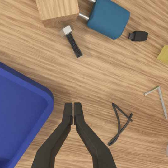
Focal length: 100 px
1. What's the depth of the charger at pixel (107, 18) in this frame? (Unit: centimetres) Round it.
~12 cm
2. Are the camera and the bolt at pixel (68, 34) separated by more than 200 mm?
No
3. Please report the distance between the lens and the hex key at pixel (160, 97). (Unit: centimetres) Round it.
~20 cm
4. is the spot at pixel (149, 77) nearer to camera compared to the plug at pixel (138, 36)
No
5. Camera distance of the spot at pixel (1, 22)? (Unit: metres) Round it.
~0.11 m
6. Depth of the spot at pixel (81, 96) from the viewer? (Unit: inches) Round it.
~7 in
